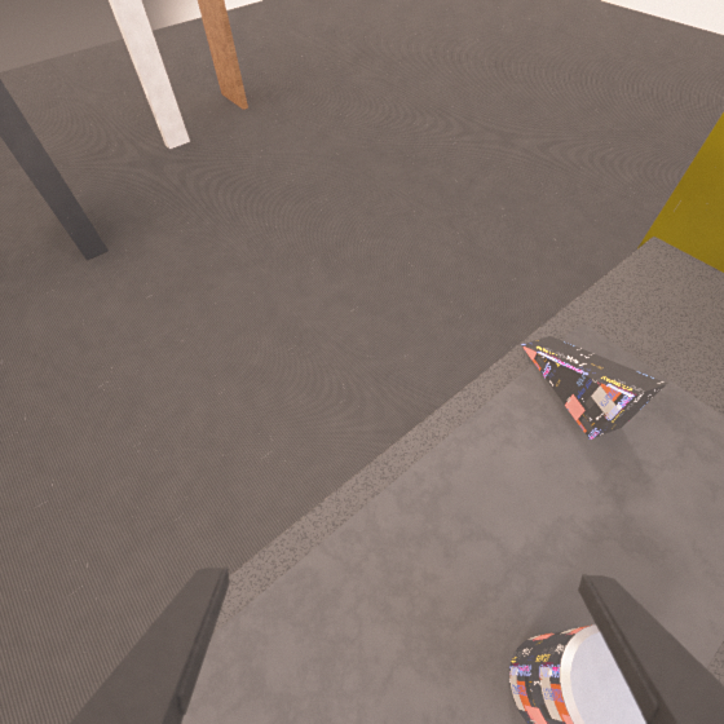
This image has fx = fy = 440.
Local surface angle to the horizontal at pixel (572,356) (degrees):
33
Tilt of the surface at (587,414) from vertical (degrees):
0
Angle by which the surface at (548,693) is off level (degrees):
90
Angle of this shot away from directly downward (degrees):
35
